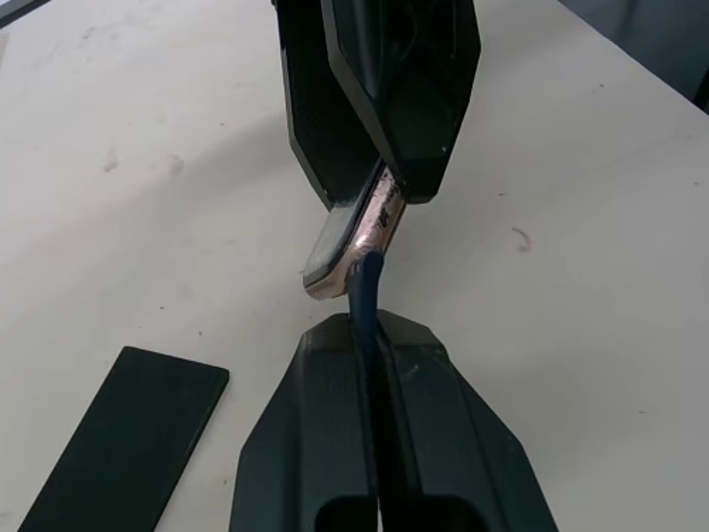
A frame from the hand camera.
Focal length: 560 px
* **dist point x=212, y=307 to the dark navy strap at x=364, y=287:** 14.1 cm
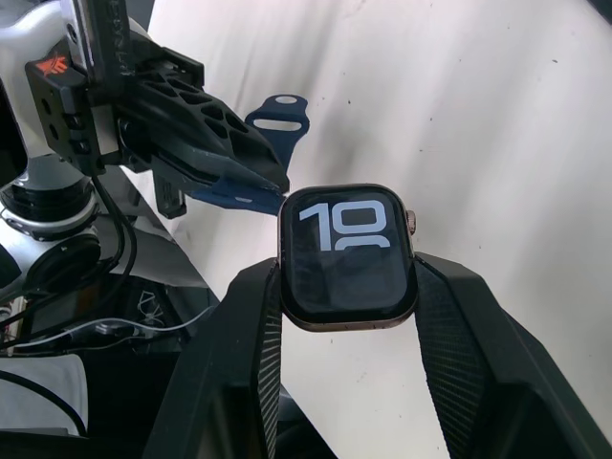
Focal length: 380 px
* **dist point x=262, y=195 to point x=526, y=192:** 9.6 cm
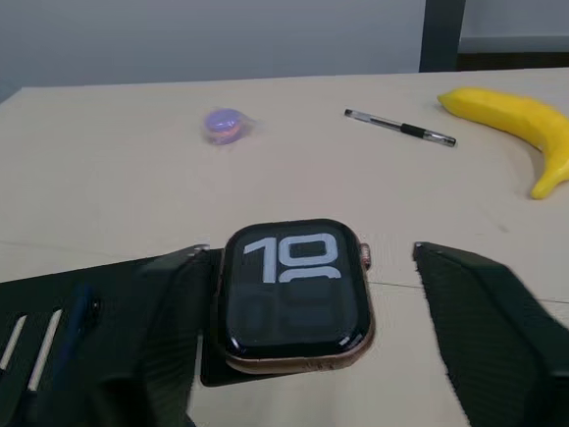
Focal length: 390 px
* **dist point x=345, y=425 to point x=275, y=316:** 16.6 cm
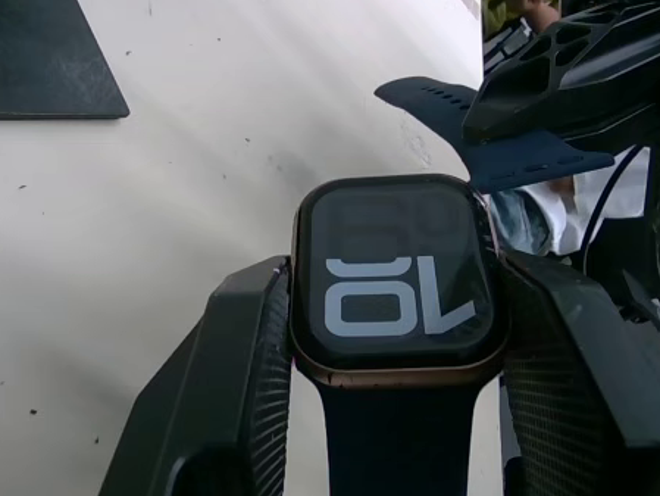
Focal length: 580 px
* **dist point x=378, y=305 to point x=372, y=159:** 17.7 cm
